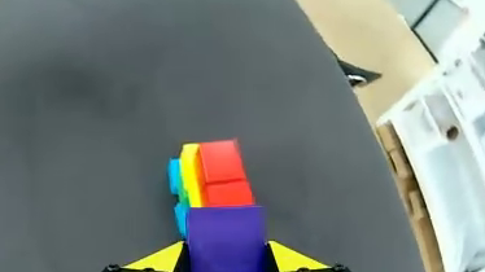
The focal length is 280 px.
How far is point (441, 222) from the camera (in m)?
1.188
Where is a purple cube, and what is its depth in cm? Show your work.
Position in the image: (226, 236)
Edge pixels: (188, 244), (265, 242)
Apparent span = √((265 - 188)² + (244 - 242)²) = 77 px
True span ≈ 3.3 cm
Depth = focal length · true span / apparent span = 280 · 3.3 / 77 = 12.0 cm
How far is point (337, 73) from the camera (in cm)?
47.8
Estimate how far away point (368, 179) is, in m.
0.379
